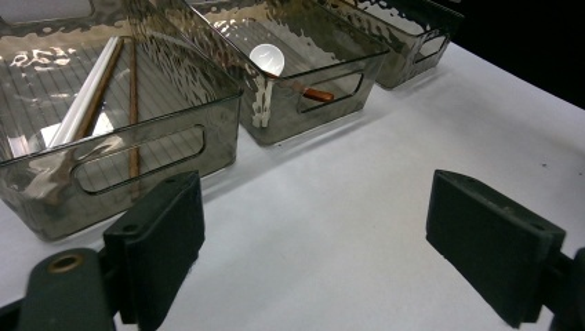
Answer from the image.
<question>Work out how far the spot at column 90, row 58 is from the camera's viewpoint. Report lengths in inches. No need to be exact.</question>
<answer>Close to 13 in.</answer>
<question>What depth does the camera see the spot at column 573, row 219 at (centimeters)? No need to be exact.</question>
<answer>The camera is 30 cm from the spot at column 573, row 219.</answer>
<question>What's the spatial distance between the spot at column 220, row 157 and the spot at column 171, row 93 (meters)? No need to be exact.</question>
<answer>About 0.12 m, straight-line.</answer>
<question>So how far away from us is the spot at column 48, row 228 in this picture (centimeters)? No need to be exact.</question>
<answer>The camera is 19 cm from the spot at column 48, row 228.</answer>
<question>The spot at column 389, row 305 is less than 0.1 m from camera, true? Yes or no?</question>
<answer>no</answer>
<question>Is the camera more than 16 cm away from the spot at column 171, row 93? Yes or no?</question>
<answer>yes</answer>
